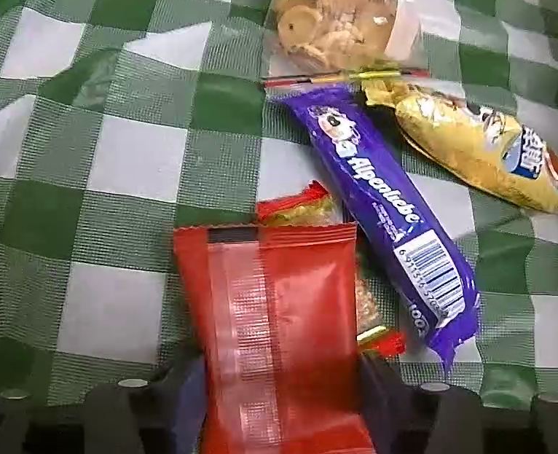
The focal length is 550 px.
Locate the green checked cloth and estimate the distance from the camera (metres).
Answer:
(11, 181), 0.175 metres

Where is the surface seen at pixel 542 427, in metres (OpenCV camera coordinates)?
(0.046, 0.035, 0.083)

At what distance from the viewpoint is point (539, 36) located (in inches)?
10.66

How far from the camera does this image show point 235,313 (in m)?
0.149

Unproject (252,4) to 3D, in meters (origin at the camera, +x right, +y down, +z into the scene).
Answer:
(-0.012, -0.102, 0.236)

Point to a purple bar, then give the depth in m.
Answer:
(390, 217), 0.187 m

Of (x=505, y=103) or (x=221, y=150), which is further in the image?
(x=505, y=103)

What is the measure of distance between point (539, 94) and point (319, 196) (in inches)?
5.75

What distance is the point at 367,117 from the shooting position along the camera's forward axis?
213mm

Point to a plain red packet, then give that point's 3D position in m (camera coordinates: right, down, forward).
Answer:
[280, 348], at (0.000, 0.034, 0.149)

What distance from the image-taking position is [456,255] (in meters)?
0.185

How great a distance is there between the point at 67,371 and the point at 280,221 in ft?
0.289

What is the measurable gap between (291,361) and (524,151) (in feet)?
0.463

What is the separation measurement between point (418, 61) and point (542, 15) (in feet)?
0.378

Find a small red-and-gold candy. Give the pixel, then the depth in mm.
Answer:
[302,210], 191 mm

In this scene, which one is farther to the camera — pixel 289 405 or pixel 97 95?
pixel 97 95

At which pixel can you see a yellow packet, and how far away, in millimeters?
[484, 159], 215 millimeters

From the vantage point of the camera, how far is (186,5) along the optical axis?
9.00 inches

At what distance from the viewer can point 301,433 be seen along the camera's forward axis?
0.479ft

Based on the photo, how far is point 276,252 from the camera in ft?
0.504

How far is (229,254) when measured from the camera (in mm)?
153

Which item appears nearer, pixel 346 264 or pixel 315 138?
pixel 346 264
